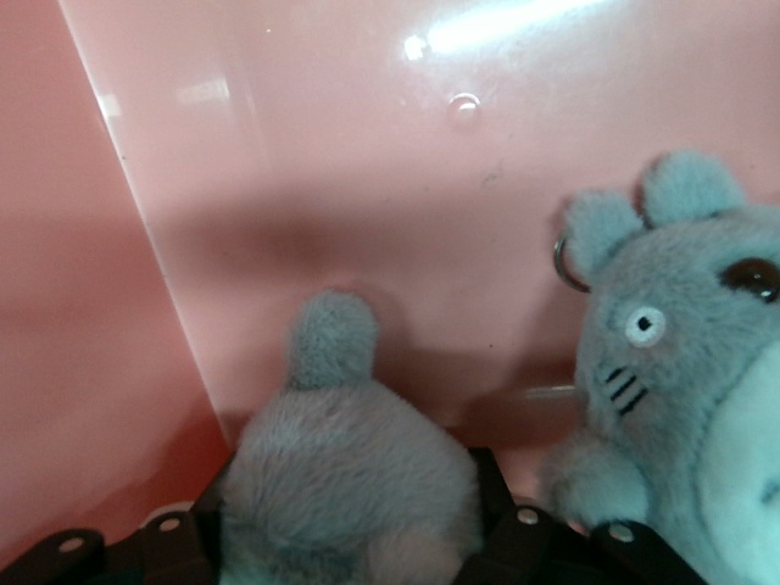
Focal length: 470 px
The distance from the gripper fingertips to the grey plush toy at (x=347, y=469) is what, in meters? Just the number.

0.057

